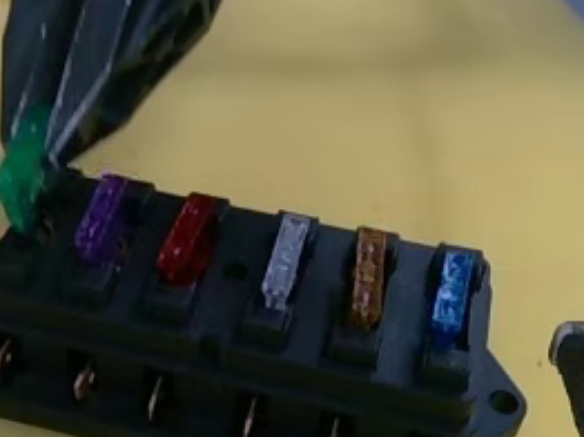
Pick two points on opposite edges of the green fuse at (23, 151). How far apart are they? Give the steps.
Physical size ≈ 2.0 cm
Endpoints: (9, 223), (33, 105)
Size in pixels = √((33 − 9)² + (223 − 105)²) = 120 px
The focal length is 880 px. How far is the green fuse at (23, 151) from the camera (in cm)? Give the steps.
Distance from the camera = focal length × physical size / size in pixels = 880 × 2.0 / 120 = 14.7 cm
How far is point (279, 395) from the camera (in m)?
0.145
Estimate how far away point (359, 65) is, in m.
0.243
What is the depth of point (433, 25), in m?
0.258
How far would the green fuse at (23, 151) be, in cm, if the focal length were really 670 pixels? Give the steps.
Distance from the camera = focal length × physical size / size in pixels = 670 × 2.0 / 120 = 11.2 cm
